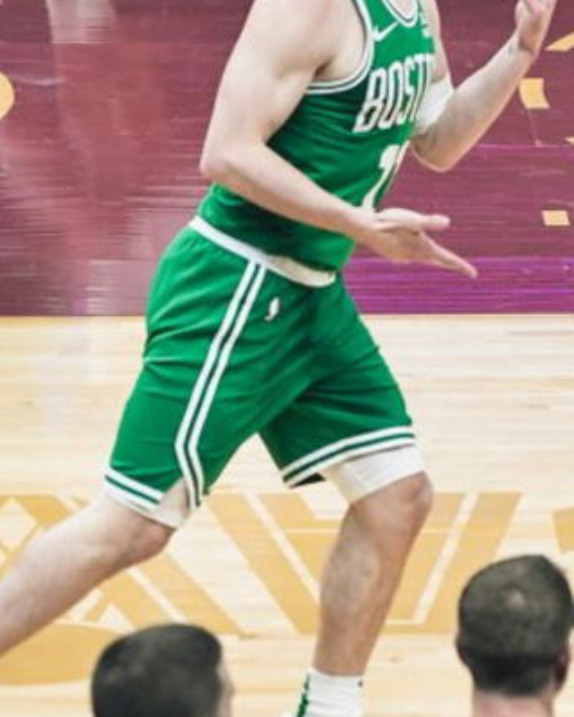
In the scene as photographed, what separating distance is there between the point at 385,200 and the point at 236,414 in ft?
16.9

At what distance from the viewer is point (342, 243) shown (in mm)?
10123

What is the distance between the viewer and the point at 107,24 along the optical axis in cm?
1754

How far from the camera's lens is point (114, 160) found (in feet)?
51.3

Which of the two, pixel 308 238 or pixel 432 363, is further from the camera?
pixel 432 363

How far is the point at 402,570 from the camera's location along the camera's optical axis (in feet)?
33.5

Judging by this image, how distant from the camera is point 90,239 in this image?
14722 millimetres

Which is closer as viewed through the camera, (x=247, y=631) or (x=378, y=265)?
(x=247, y=631)

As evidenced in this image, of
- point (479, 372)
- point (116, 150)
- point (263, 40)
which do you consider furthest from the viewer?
point (116, 150)

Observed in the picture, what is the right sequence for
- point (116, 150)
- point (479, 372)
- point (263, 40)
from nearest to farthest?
point (263, 40)
point (479, 372)
point (116, 150)

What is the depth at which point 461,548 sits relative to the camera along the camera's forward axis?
38.3 ft

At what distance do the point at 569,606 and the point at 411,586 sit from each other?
378cm

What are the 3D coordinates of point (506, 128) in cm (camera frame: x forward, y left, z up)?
(1603, -55, 58)

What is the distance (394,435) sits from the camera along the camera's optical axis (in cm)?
1009

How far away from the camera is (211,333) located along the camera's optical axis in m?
9.94

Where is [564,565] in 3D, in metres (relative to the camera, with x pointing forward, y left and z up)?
(11.44, -0.49, -0.37)

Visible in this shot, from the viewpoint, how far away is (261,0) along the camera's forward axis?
10015 mm

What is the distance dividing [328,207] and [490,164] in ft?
19.6

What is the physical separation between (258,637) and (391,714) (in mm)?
496

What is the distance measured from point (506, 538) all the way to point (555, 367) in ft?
5.35

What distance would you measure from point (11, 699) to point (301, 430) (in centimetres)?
83

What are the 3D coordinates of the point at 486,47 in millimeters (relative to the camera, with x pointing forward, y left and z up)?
(17013, -530, 826)

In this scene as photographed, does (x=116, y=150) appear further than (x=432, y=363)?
Yes
